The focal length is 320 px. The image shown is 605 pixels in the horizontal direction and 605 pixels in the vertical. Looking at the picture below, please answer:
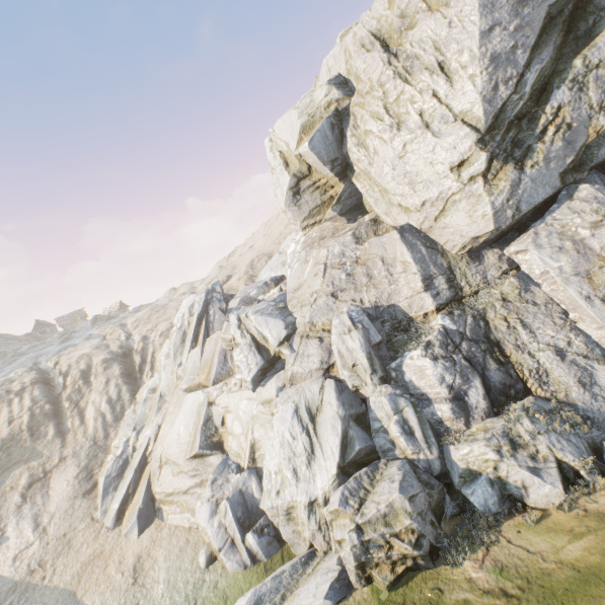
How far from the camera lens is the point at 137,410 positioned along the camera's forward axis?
27235mm

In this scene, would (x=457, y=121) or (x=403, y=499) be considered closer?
(x=403, y=499)

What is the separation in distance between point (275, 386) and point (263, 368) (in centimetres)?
129

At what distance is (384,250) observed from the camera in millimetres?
17850

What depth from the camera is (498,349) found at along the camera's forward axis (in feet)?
45.2

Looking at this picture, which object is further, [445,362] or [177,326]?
[177,326]

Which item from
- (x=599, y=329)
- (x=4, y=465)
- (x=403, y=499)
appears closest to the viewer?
(x=403, y=499)

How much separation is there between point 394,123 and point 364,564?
18.8 metres

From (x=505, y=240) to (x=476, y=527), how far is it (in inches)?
482

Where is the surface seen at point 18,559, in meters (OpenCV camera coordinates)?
(-16.29, 14.76, 19.23)

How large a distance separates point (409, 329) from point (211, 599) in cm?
1409

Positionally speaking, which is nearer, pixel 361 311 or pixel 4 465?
pixel 361 311

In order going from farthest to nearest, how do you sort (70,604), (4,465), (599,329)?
(4,465), (70,604), (599,329)

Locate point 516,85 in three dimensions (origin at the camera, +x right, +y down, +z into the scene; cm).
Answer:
(899, -912, 1328)

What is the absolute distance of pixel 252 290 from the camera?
2484 cm

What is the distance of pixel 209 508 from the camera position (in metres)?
16.2

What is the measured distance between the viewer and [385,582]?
9.97 meters

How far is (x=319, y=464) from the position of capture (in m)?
13.4

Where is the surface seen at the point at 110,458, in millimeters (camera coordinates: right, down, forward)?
(-13747, 11187, 23783)

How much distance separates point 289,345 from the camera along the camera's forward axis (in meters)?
18.9

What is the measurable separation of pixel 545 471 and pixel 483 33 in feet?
54.9

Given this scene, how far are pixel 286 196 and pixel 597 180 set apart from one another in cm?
1694

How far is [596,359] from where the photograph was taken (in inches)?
483
